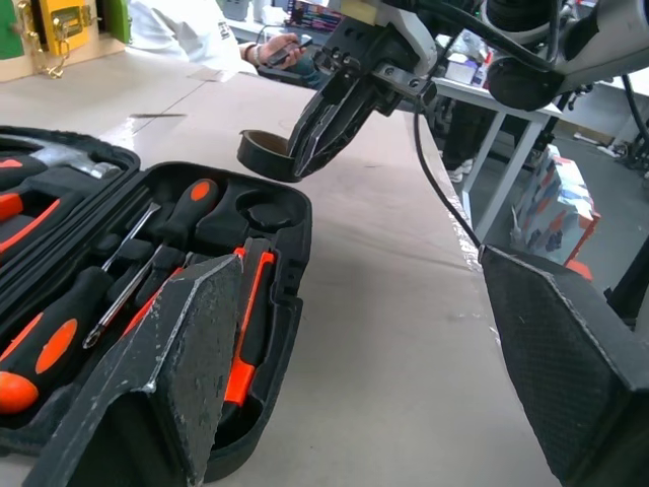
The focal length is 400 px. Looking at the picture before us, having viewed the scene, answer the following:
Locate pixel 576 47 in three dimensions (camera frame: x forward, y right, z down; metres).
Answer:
(0.287, 0.180, -0.143)

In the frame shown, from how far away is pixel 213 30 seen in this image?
966mm

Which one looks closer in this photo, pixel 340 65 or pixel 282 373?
pixel 282 373

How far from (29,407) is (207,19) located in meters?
1.025

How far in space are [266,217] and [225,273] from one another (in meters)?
0.233

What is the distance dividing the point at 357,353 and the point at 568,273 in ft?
0.609

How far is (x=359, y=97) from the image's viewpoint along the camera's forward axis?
27.2 centimetres

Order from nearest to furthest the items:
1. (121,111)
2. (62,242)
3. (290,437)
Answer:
(290,437)
(62,242)
(121,111)

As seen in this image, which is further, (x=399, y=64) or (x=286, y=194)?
(x=286, y=194)

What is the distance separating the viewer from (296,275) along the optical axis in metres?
0.255

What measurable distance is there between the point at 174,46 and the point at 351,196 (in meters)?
0.742

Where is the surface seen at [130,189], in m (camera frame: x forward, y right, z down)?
(0.294, -0.145, -0.041)

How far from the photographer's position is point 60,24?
20.24 inches

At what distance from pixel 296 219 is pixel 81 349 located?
0.576 ft

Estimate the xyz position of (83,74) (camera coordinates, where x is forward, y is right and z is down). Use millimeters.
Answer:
(556, -342, -240)

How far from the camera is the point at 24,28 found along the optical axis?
476 millimetres

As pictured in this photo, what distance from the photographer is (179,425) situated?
6.2 cm

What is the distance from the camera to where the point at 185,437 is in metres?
0.064

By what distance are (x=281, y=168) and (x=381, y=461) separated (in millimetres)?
195

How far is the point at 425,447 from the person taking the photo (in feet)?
0.674

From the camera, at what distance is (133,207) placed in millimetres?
289

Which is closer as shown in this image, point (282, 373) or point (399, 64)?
point (282, 373)

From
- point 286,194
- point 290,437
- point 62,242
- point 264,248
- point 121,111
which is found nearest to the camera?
point 290,437
